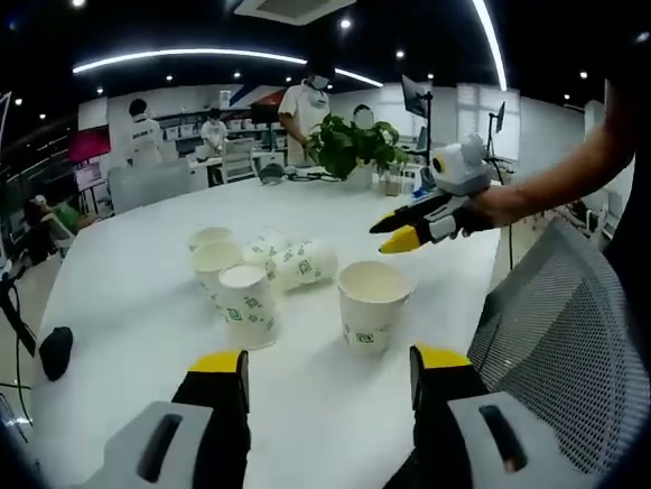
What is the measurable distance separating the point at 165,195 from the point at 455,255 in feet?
3.83

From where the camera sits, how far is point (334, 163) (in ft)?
2.80

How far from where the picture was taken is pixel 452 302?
1.027 feet

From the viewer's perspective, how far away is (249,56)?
3.58m

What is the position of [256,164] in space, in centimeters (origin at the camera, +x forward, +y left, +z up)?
(310.4, 98.1, 112.5)

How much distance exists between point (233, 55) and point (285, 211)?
485.8cm

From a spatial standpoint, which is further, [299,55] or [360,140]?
[299,55]

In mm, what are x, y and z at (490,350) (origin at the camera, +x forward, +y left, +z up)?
(241, -224, -146)

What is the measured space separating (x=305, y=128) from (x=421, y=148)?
1.24 m

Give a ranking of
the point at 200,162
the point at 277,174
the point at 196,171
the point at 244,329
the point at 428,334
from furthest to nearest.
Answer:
the point at 200,162, the point at 196,171, the point at 277,174, the point at 428,334, the point at 244,329

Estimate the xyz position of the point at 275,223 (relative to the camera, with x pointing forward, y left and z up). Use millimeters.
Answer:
(603, 131, 53)

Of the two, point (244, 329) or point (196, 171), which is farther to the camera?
point (196, 171)

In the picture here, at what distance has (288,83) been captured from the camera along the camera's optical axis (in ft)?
17.16

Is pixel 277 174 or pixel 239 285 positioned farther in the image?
pixel 277 174

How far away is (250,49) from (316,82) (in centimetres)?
273.6

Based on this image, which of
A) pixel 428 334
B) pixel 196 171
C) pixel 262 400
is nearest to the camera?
pixel 262 400

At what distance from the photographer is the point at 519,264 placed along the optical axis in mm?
281

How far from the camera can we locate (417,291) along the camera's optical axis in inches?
13.60

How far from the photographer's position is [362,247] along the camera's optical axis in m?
0.48

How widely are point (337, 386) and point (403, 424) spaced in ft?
0.26

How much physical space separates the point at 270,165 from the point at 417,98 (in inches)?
67.98

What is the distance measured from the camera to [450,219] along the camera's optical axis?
247mm

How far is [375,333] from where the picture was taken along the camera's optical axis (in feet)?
0.72
